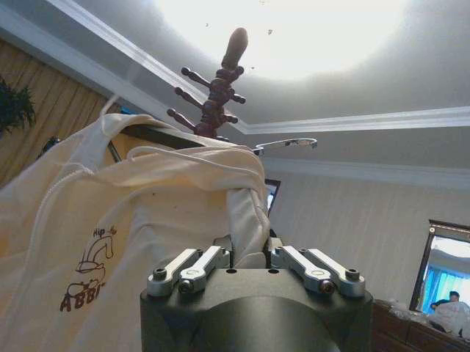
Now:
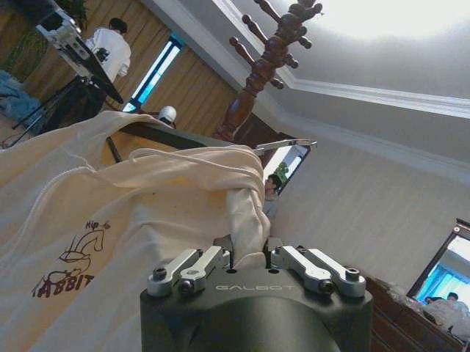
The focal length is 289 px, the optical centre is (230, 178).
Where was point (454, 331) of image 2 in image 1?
[465, 333]
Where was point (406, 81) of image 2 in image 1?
[345, 107]
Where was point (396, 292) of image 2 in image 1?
[398, 309]
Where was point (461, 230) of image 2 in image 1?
[436, 230]
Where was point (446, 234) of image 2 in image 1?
[425, 237]
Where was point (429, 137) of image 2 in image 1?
[381, 151]
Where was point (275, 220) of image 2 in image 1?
hidden
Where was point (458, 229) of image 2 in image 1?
[433, 229]
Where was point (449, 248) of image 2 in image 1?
[433, 247]
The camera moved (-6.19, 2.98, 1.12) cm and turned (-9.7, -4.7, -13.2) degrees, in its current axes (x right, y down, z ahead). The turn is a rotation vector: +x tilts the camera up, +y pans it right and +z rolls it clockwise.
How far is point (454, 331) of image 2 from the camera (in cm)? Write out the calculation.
Same point in image 1: (465, 333)
Lens distortion: small
Without the rotation = (465, 333) rotated by (9.7, 4.7, 13.2) degrees = (447, 332)
Parallax in x = 447 - 454 = -7 px, too small to triangulate
Estimated depth ≈ 236.3 cm
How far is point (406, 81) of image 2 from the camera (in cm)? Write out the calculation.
Same point in image 1: (345, 107)
Lens distortion: small
Without the rotation = (345, 107) rotated by (9.7, 4.7, 13.2) degrees = (401, 83)
Parallax in x = 401 - 406 = -5 px, too small to triangulate
Estimated depth ≈ 271.4 cm
